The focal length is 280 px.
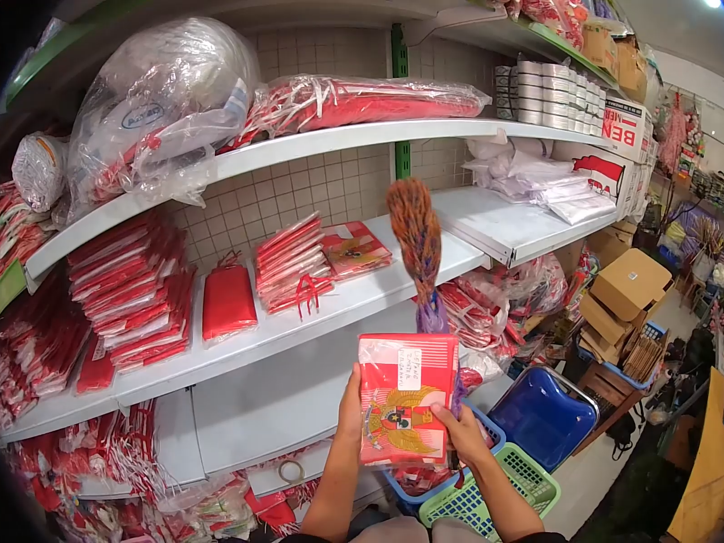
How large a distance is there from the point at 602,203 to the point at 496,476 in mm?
1064

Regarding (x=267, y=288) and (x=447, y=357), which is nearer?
(x=447, y=357)

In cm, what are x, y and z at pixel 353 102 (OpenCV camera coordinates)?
(-1.8, -25.1, 36.0)

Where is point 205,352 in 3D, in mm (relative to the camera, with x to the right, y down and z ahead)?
(-282, 141, 425)

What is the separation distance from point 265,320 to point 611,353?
1171mm

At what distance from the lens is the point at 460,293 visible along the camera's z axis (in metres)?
1.004

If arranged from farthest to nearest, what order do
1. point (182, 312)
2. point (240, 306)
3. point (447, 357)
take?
point (240, 306)
point (182, 312)
point (447, 357)

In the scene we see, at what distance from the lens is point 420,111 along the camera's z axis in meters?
0.440

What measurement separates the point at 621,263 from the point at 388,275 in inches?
39.84

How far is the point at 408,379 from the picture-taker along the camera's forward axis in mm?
363

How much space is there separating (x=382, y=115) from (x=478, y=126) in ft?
0.615

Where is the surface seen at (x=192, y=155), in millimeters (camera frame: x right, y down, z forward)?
(-183, -122, 239)

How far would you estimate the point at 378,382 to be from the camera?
1.214ft

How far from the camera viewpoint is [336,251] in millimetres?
635

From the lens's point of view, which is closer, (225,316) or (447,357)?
(447,357)

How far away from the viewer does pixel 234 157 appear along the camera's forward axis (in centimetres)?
29.7

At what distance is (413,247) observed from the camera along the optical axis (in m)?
0.381

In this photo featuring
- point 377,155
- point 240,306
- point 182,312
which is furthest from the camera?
point 377,155

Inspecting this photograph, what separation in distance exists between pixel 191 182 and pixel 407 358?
35.0 centimetres

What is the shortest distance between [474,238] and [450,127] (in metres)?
0.317

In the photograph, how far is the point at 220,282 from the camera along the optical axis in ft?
1.914

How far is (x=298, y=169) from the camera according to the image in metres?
0.691

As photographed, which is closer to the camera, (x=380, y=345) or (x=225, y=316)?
(x=380, y=345)
